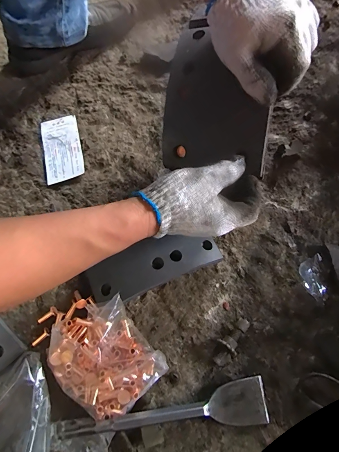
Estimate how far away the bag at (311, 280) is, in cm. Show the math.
Opposite edges: (309, 257), (322, 301)
Physical size ≈ 6.4 cm
Apparent size = √((322 - 309)² + (301 - 257)²) = 46 px
Focal length ≈ 280 px
Depth = focal length × physical size / apparent size = 280 × 6.4 / 46 = 39.0 cm
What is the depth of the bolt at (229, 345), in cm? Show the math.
Opposite edges: (242, 317), (218, 366)
Physical size ≈ 7.0 cm
Apparent size = √((242 - 218)² + (366 - 317)²) = 55 px
Depth = focal length × physical size / apparent size = 280 × 7.0 / 55 = 35.6 cm
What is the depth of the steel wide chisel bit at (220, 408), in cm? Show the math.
Opposite edges: (56, 425), (264, 399)
Physical size ≈ 24.6 cm
Apparent size = √((264 - 56)² + (425 - 399)²) = 210 px
Depth = focal length × physical size / apparent size = 280 × 24.6 / 210 = 32.8 cm
